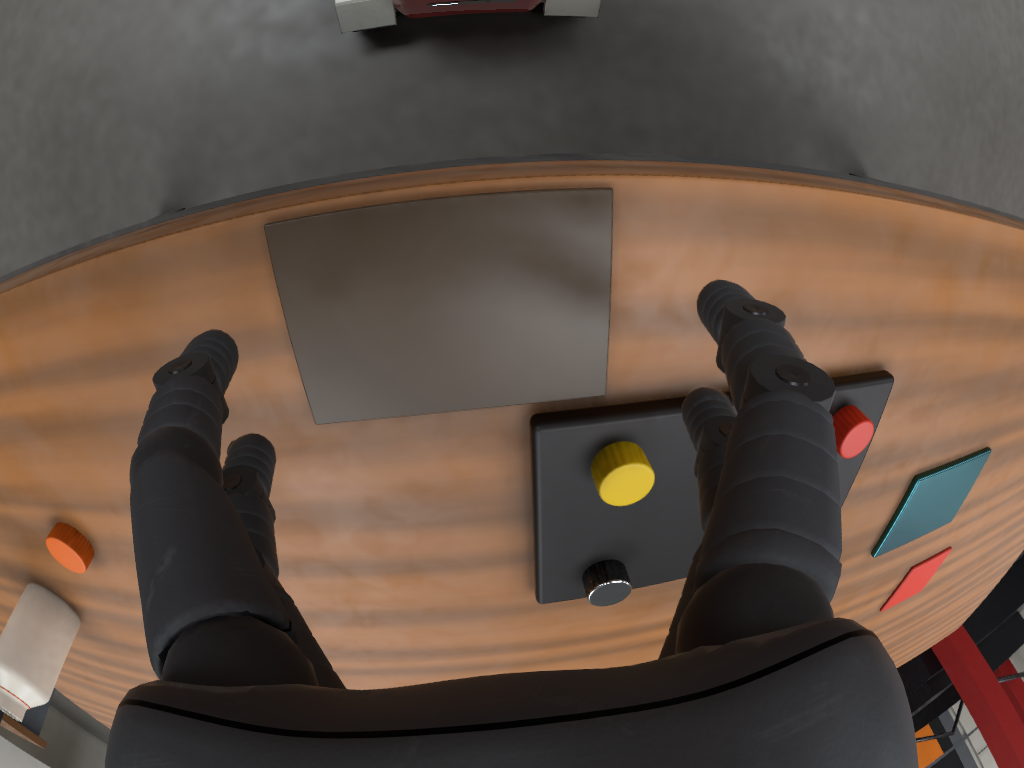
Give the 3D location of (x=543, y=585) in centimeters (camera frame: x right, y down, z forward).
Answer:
(1.8, 11.7, 26.0)

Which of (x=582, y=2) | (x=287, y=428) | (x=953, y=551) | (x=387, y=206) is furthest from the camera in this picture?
(x=582, y=2)

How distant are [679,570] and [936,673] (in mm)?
3890

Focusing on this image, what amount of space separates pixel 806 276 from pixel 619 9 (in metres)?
0.933

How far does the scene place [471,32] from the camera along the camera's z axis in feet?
2.529

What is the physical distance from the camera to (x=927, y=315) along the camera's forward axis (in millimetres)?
211

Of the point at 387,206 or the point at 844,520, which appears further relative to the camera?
the point at 844,520

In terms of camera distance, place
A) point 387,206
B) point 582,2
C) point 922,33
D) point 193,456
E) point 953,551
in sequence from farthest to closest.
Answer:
point 922,33, point 582,2, point 953,551, point 387,206, point 193,456

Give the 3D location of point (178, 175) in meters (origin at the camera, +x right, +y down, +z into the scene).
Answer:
(-0.752, -0.470, 0.820)

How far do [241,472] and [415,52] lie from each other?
96.0 cm

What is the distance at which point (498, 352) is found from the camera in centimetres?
19.1

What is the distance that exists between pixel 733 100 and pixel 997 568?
3.872ft

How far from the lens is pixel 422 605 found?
0.279 m

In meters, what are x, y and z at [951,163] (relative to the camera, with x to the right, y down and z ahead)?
(1.430, -0.717, 0.959)

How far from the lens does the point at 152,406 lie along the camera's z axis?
0.268 feet

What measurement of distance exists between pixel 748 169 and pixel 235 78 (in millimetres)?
1029

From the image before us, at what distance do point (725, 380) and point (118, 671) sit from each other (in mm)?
649

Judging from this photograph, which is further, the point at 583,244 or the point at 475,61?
the point at 475,61

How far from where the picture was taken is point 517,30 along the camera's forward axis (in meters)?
0.777

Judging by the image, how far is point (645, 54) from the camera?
819 mm

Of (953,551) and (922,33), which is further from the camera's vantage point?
(922,33)

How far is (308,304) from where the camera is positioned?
6.72 inches

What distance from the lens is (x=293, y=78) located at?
2.517ft
